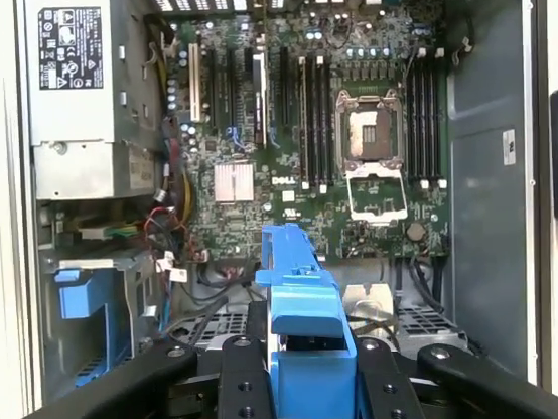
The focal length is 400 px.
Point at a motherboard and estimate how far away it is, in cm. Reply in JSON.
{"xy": [307, 114], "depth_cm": 45.8}
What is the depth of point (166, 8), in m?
0.439
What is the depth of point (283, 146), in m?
0.461
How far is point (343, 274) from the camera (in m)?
0.477
